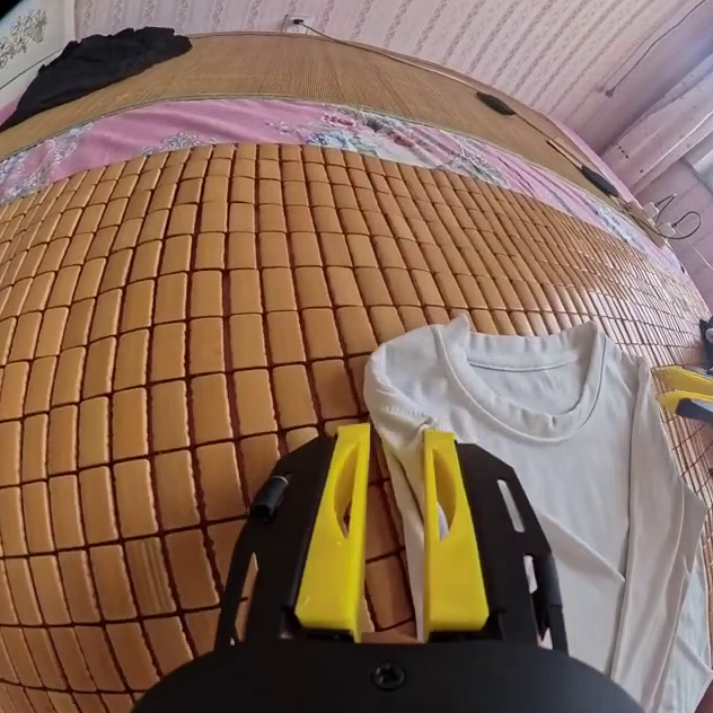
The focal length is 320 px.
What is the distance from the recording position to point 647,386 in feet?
0.926

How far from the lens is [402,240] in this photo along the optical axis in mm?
282

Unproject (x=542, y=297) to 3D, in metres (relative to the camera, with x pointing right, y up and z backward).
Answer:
(0.195, 0.072, -0.305)

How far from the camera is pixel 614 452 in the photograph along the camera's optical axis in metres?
0.227

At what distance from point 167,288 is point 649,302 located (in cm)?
70.9

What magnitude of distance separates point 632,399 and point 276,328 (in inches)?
14.64

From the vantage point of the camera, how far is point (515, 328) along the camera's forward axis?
0.267 m

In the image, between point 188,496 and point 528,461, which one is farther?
point 528,461

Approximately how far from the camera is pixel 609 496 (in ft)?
0.660

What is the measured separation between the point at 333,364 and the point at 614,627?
317 millimetres

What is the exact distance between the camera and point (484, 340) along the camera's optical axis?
0.236 metres

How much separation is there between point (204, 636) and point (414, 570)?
0.378ft

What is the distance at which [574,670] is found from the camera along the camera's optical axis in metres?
0.028

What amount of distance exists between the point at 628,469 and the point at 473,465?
0.277 metres

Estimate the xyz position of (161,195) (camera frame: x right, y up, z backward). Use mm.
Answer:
(-176, 152, -247)

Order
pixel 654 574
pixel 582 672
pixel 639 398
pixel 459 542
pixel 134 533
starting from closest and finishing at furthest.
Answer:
pixel 582 672 < pixel 459 542 < pixel 134 533 < pixel 654 574 < pixel 639 398

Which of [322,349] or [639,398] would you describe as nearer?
[322,349]

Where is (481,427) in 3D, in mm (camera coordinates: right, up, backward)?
(83, -45, -196)

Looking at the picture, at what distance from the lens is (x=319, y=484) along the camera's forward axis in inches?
3.45

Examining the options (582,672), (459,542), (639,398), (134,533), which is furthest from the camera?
(639,398)

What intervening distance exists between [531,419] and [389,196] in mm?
259

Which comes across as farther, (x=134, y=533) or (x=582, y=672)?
(x=134, y=533)

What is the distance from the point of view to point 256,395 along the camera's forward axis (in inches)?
6.99
